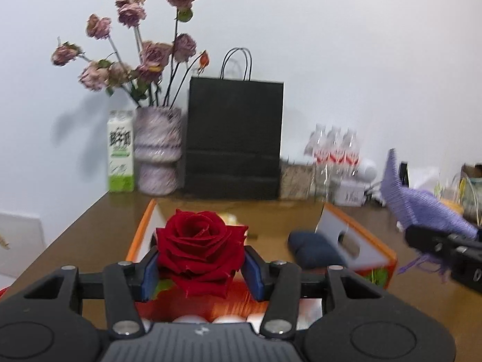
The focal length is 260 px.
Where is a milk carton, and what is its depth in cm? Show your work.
Pixel: (120, 155)
Edges: (107, 151), (133, 151)
Size in the image = 133 - 107 = 26 px
Real size ≈ 7.3 cm
Distance = focal length × real size / size in the image = 260 × 7.3 / 26 = 73.0 cm
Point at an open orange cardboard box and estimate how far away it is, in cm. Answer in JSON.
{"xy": [375, 250], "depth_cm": 29.9}
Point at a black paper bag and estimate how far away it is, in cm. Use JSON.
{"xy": [234, 139], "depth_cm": 67.4}
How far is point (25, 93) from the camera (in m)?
0.739
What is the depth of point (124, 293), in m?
0.078
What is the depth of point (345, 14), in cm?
65.3
